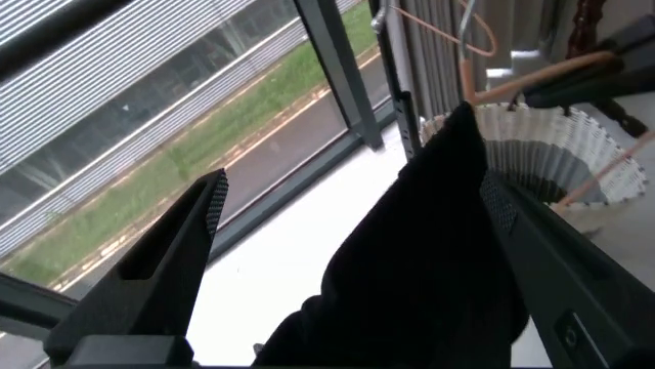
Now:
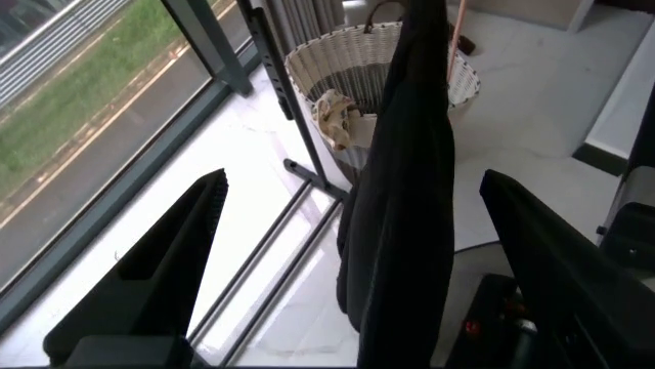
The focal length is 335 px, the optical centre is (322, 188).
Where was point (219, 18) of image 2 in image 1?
[361, 69]
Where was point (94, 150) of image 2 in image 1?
[236, 167]
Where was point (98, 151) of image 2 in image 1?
[238, 168]
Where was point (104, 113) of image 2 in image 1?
[251, 138]
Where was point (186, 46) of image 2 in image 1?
[327, 90]
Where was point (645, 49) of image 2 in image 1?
out of view
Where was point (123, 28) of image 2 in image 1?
[282, 72]
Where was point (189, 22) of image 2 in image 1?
[336, 71]
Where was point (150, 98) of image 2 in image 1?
[288, 131]
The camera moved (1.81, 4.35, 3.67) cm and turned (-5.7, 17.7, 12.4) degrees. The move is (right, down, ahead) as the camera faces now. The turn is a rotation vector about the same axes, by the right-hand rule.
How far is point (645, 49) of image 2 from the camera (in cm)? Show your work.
In image 1: out of view, so can't triangulate
Depth by eye ≈ 123.3 cm
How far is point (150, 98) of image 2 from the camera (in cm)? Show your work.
In image 1: (288, 131)
Lens distortion: small
Corrected for the turn = (288, 131) rotated by (5.7, -17.7, -12.4) degrees = (158, 111)
Disparity in y = 111 − 98 = 13 px
Pixels from centre = 111 − 188 = -77 px
Depth = (focal length × move down − pixels from centre × move ahead) ÷ disparity = (335 × 4.35 − (-77) × 3.67) ÷ 13 = (1457.25 − (-282.59)) ÷ 13 = 1739.84 ÷ 13 = 133.8 cm
